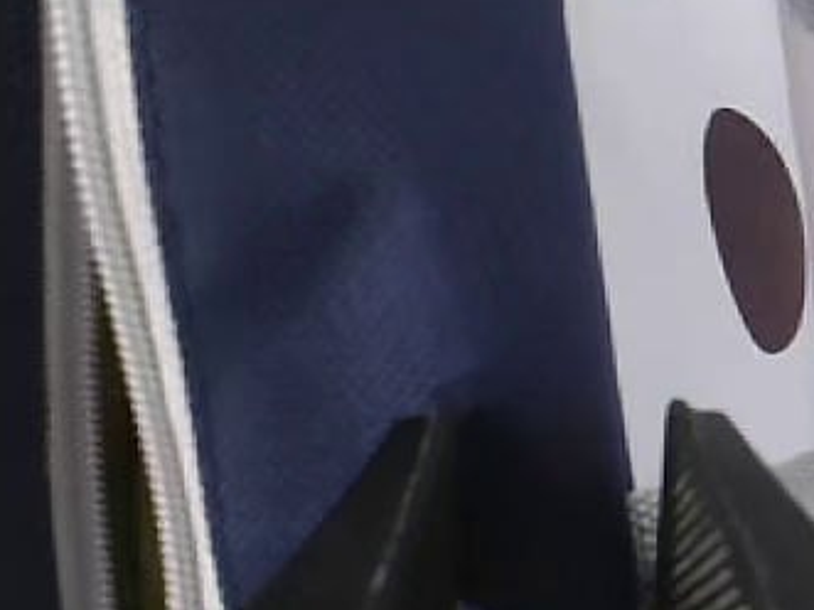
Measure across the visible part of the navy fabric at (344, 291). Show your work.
Real size ≈ 4.3 cm
Endpoints: (175, 314), (597, 257)
Apparent size = √((597 - 175)² + (314 - 257)²) = 426 px
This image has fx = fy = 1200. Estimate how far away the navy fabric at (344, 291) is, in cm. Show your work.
Depth = focal length · real size / apparent size = 1200 · 4.3 / 426 = 12.1 cm
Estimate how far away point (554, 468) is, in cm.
11.9
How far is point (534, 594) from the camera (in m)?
0.118
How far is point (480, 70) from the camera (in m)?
0.122
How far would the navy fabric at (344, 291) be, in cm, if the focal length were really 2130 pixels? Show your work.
Depth = focal length · real size / apparent size = 2130 · 4.3 / 426 = 21.5 cm
